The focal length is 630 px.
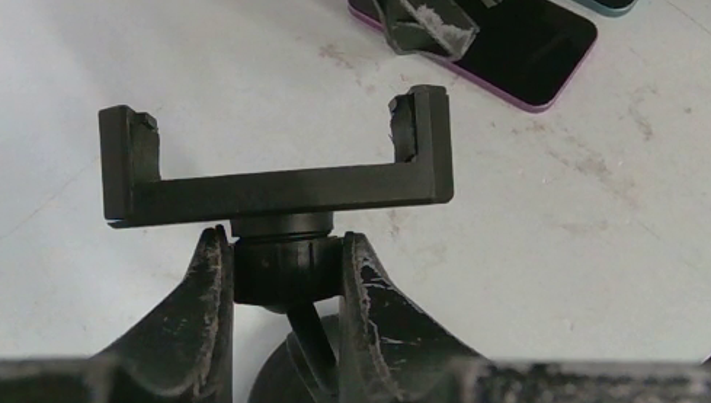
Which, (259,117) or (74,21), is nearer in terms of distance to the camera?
(259,117)

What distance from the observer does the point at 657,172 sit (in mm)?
351

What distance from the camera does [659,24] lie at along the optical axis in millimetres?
383

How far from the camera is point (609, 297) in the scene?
1.085 feet

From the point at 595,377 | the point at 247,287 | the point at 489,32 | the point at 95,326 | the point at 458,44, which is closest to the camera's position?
the point at 595,377

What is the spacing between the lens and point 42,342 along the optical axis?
1.161ft

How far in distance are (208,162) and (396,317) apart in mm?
310

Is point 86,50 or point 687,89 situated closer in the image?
point 687,89

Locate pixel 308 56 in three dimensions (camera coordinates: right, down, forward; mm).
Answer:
(-31, -95, 403)

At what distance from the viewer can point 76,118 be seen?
406 mm

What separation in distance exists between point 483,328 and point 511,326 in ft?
0.045

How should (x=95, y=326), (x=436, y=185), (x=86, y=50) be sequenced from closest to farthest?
(x=436, y=185), (x=95, y=326), (x=86, y=50)

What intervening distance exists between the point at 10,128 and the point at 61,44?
7.1 centimetres

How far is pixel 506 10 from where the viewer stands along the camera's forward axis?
0.389 meters

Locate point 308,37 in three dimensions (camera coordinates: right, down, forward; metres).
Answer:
(-0.031, -0.109, 0.408)

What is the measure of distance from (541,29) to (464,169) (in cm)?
10.1

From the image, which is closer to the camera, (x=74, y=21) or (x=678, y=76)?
(x=678, y=76)

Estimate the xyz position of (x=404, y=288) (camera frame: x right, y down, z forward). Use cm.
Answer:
(2.6, 4.7, 34.3)

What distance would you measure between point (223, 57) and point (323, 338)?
311 millimetres

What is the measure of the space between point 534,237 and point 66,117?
0.308 metres

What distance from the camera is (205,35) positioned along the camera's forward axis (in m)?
0.418

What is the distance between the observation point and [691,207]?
13.49 inches

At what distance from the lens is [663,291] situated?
32.9 centimetres
